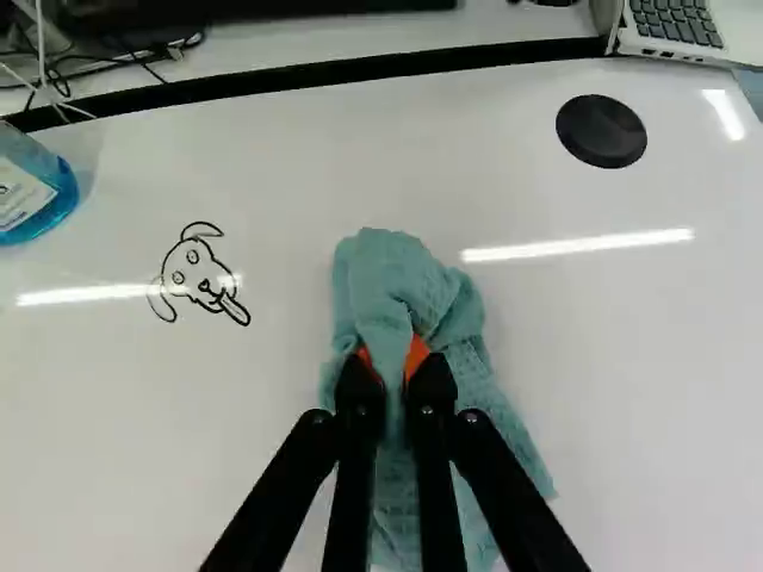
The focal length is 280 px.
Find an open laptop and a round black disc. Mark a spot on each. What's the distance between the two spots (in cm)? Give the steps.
Open laptop: pixel (678, 28), depth ≈ 29.2 cm
Round black disc: pixel (603, 132), depth ≈ 28.0 cm
Gap in the image plane ≈ 16.9 cm
Depth gap = 29.2 − 28.0 = 1.2 cm
Distance = √(gap in the image plane² + depth gap²) = √(16.9² + 1.2²) = 16.9 cm
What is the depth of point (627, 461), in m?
0.210
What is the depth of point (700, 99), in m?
0.292
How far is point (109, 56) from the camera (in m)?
0.292
